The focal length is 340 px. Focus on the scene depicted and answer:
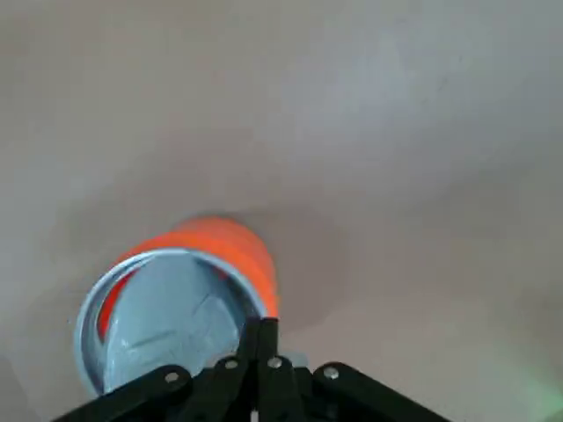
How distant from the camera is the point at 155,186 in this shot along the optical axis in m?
0.47

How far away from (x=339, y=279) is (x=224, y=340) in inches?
9.70

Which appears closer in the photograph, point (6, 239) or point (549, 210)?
point (6, 239)

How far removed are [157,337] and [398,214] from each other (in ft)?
1.17

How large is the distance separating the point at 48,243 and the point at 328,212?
0.39 metres

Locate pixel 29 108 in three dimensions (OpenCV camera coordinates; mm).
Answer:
(-337, -139, 450)

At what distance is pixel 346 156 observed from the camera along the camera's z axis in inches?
18.79

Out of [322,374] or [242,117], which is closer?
[322,374]

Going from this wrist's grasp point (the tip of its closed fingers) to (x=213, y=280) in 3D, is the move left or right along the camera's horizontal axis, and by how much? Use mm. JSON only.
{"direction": "left", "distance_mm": 50}

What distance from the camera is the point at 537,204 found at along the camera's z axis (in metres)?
0.50

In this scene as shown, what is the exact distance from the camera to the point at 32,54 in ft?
1.46

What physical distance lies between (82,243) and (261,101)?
0.32 m

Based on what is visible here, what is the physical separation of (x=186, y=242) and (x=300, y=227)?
0.22 m

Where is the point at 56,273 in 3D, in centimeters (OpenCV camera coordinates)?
(-31.3, 8.5, 46.8)

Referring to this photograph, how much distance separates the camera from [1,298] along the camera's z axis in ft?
1.52

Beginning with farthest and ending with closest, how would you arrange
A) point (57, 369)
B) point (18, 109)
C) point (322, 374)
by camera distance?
point (57, 369), point (18, 109), point (322, 374)

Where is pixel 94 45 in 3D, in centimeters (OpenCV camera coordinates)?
(-25.0, -22.2, 44.8)

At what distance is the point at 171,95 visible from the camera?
0.46 m

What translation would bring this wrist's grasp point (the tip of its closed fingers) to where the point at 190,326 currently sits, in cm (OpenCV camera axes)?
(-6.6, 3.8, 12.0)

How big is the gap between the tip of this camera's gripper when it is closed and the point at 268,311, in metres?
0.14

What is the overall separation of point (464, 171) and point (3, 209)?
2.110 feet

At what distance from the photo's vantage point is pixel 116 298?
27.6cm

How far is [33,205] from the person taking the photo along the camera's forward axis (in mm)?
459

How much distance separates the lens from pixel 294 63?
1.519 feet

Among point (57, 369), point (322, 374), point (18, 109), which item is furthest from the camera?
point (57, 369)

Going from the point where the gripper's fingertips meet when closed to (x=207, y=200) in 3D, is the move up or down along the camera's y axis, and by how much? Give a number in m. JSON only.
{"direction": "up", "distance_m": 0.071}

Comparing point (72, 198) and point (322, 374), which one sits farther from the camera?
point (72, 198)
